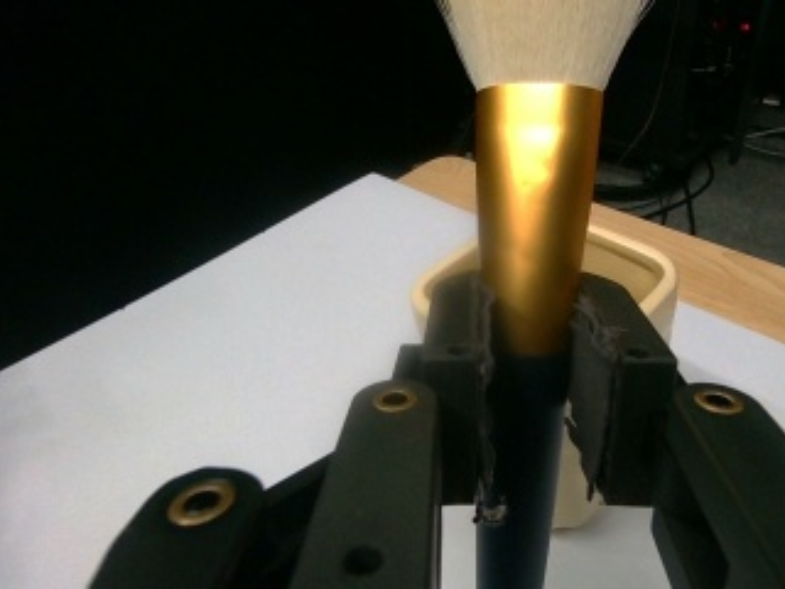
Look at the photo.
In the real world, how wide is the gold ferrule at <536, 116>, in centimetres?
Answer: 1.8 cm.
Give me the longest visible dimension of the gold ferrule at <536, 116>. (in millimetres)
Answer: 44 mm.
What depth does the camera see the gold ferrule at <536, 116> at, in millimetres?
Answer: 81 mm.
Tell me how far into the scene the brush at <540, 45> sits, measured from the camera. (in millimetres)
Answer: 78 mm.
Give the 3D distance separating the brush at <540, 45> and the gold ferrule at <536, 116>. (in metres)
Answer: 0.010 m.
